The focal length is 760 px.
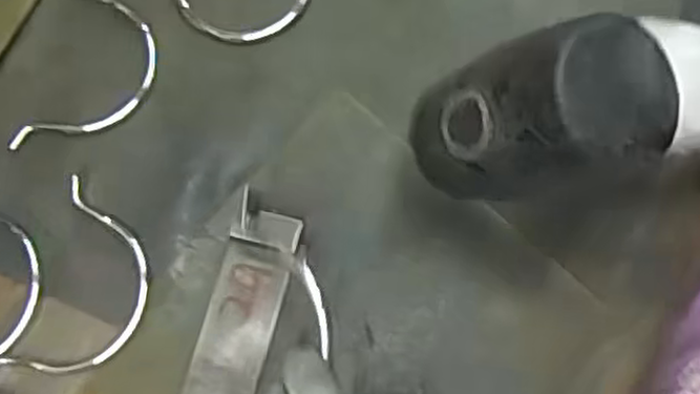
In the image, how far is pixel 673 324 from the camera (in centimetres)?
45.4

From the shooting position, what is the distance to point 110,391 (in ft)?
1.41

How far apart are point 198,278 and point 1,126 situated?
158mm

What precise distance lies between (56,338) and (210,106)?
0.542 feet

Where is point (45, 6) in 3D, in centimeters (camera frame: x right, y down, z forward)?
(-19.7, -12.3, 48.7)

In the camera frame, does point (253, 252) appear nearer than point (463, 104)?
No

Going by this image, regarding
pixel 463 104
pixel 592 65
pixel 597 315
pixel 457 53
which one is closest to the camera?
pixel 592 65

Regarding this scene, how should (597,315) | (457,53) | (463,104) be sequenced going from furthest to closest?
(457,53) > (597,315) > (463,104)

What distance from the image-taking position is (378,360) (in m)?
0.43

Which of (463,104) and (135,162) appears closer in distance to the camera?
(463,104)

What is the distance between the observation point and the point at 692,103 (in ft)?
1.14

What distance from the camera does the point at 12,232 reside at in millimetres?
455

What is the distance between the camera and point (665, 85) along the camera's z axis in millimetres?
313

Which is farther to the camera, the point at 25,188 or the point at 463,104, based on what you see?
the point at 25,188

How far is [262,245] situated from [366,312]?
70mm

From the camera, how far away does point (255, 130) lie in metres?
0.47

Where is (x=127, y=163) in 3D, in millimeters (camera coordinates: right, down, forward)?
(-135, -20, 461)

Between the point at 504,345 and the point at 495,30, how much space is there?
197 mm

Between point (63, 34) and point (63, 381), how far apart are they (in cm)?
21.5

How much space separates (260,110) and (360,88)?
6.4 cm

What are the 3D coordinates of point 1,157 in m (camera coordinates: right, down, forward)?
(-0.213, -0.024, 0.462)

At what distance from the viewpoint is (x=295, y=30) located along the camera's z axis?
1.594 ft

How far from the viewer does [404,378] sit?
0.42 metres
